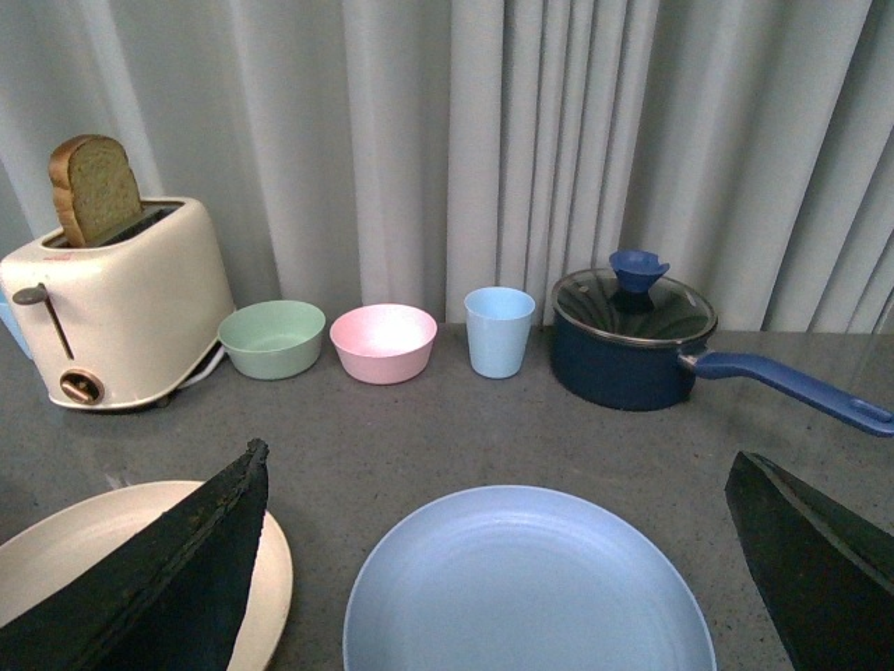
gripper close to the light blue plate at pixel <497, 579>: should it move right or left to back off?
[1] left
[2] right

1

The cream plate at pixel <50, 552> moves left: farther from gripper?
[1] No
[2] Yes

2

After the gripper moves 10 centimeters in its pointing direction, are the fingertips beyond the point level with the light blue plate at pixel <497, 579>?
[1] No
[2] Yes

1

robot gripper, avoid the cream plate at pixel <50, 552>: which vertical image direction?
[1] up
[2] down

1

